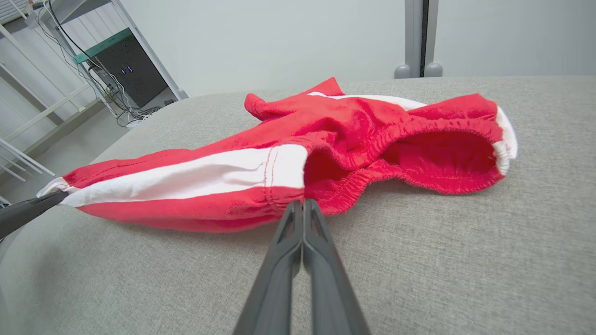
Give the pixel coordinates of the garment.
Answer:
(326, 140)

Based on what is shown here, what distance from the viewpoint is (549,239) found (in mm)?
119

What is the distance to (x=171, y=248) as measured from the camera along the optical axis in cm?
20.6

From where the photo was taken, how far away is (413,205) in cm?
15.8

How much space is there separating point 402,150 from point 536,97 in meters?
0.162

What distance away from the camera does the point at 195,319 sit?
0.156m

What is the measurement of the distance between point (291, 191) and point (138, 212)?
0.460 feet

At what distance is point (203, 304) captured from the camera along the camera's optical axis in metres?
0.160

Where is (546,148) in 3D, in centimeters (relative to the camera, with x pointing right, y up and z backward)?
(18.3, 1.3, -16.0)

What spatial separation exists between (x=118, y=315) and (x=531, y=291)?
28.0 centimetres

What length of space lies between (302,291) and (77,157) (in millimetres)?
1952

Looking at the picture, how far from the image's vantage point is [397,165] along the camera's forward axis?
0.166 metres

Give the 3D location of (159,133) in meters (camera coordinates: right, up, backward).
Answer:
(-0.275, 0.063, -0.454)

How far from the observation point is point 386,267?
13.6 centimetres

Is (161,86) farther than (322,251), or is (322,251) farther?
(161,86)

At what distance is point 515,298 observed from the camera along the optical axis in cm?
10.7

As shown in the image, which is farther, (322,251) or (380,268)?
(380,268)

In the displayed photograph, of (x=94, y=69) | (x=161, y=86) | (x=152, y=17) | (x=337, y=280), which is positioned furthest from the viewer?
(x=161, y=86)
